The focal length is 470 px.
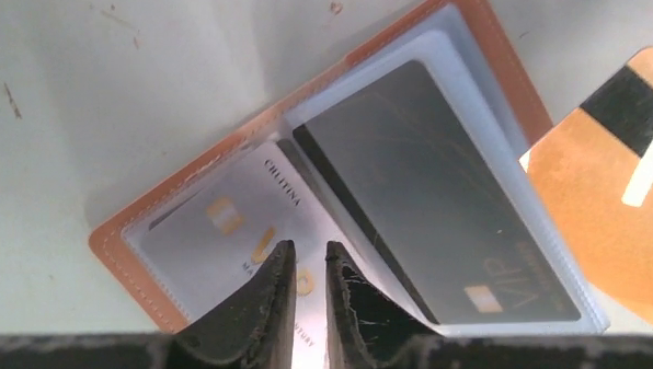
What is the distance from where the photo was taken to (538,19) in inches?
7.10

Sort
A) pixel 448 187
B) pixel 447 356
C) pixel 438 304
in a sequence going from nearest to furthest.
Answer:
1. pixel 447 356
2. pixel 448 187
3. pixel 438 304

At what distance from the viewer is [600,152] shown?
0.117 meters

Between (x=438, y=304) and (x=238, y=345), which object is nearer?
(x=238, y=345)

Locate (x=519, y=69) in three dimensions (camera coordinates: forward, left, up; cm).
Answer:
(17.8, -7.2, 4.3)

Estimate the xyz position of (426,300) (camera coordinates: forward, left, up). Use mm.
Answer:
(168, -36, -42)

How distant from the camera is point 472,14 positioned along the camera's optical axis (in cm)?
17.1

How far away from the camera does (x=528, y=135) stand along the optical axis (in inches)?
7.13

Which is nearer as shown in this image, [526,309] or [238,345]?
[238,345]

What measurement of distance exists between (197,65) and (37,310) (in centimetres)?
9.4

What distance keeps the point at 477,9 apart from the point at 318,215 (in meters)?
0.093

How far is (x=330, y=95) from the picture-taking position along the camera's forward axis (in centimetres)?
15.4

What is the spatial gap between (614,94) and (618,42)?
0.337 feet

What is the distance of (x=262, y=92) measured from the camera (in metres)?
0.156

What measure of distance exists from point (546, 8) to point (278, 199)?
0.408 feet

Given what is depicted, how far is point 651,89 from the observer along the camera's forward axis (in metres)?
0.108

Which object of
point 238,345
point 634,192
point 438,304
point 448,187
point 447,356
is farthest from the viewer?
point 438,304

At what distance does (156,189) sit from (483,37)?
0.127 m

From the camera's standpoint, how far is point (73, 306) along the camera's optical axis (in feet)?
0.488

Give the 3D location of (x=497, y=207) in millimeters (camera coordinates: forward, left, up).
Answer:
(143, -52, -7)

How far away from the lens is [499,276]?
0.496 ft

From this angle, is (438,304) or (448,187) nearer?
(448,187)

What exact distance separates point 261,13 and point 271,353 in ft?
0.391
